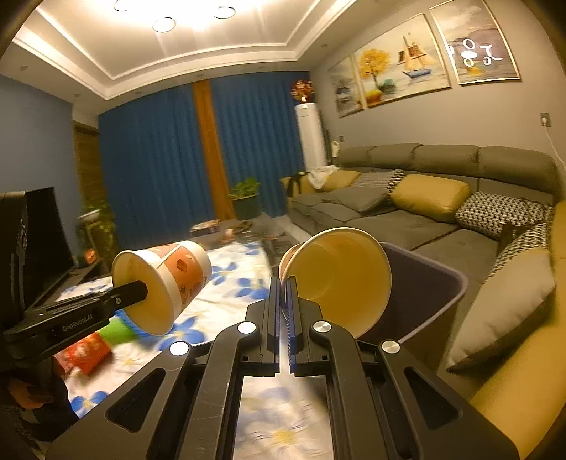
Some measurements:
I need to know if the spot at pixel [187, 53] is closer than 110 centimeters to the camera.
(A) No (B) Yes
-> (A)
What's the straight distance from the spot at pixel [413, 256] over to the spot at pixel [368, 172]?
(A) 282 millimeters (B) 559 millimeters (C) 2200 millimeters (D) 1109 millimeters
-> (C)
